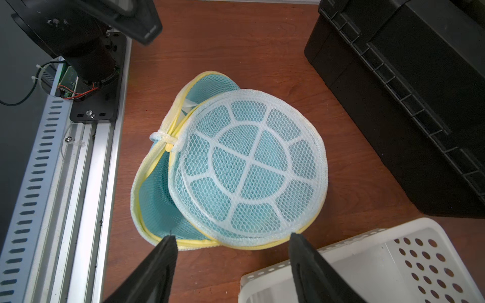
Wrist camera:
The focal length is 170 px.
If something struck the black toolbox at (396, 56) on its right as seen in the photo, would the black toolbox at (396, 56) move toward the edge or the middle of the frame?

the middle

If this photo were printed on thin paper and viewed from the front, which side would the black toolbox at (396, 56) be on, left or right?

right

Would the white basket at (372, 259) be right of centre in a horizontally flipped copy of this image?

no

